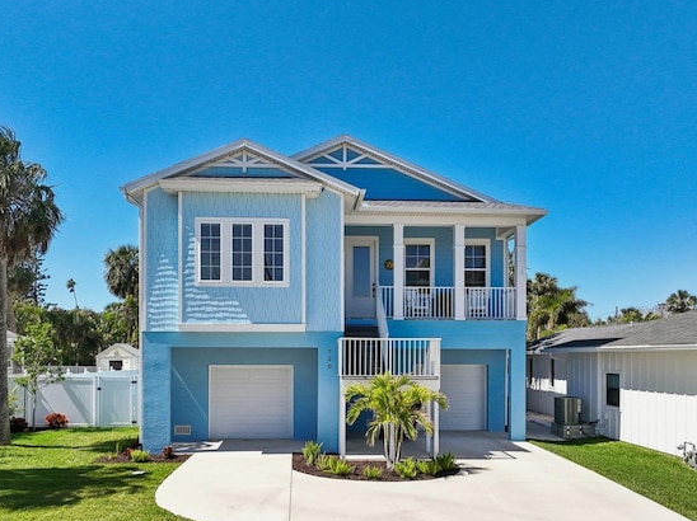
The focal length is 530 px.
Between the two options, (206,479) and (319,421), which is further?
(319,421)

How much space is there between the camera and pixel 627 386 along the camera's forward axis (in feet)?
47.4

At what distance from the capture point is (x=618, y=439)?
579 inches

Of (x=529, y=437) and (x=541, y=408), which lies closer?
(x=529, y=437)

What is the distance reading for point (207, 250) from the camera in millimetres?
12443

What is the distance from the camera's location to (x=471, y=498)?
29.4 feet

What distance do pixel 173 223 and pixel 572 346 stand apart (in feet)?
43.2

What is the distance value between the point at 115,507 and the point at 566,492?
7.53 metres

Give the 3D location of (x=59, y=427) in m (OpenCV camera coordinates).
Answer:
(-8.75, 5.05, 15.95)

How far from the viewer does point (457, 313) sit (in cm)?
1463

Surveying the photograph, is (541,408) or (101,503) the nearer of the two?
(101,503)

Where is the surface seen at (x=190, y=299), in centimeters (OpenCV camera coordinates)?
(-369, 90, 1239)

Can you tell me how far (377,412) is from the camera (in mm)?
10916

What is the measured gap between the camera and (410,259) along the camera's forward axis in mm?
16406

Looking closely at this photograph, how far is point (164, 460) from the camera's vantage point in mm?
11579

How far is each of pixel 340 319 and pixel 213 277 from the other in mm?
3169

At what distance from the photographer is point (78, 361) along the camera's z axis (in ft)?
124

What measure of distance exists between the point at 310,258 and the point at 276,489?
543cm

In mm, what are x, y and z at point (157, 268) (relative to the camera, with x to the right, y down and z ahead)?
(-4531, 195, 12582)

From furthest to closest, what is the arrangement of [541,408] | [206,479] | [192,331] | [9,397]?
[541,408] > [9,397] > [192,331] > [206,479]

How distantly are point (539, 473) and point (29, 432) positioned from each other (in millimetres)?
13836

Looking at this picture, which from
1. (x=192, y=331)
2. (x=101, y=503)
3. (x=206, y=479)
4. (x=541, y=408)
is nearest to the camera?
(x=101, y=503)

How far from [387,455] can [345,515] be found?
3.25 metres
